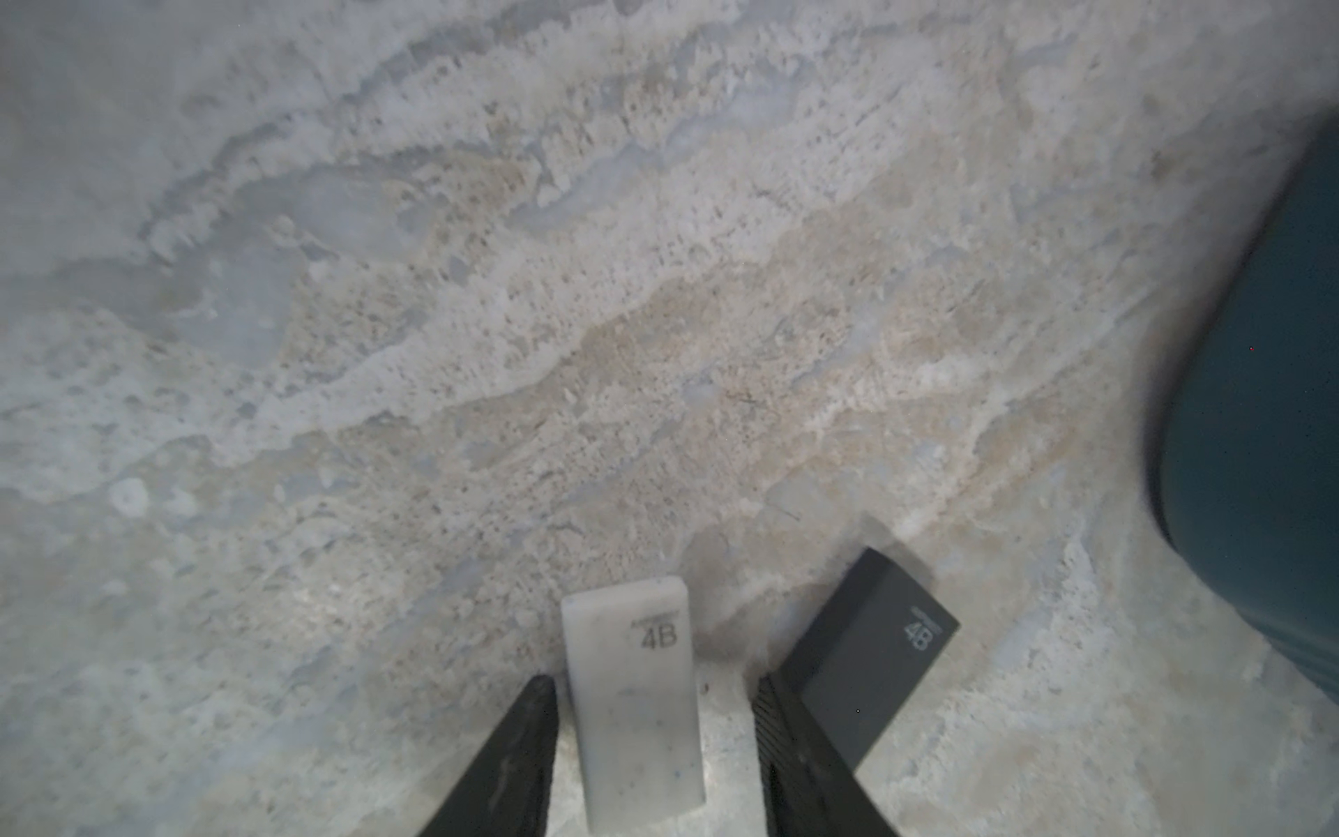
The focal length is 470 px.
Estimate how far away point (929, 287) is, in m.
0.105
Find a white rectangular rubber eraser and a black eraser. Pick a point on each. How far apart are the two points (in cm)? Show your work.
White rectangular rubber eraser: pixel (625, 626), depth ≈ 8.9 cm
Black eraser: pixel (872, 643), depth ≈ 10.0 cm
Gap across the image ≈ 5.2 cm
Depth gap = 10.0 − 8.9 = 1.1 cm
Straight-line distance = √(gap across the image² + depth gap²) = √(5.2² + 1.1²) = 5.3 cm
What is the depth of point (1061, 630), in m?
0.123
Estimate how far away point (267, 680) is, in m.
0.087
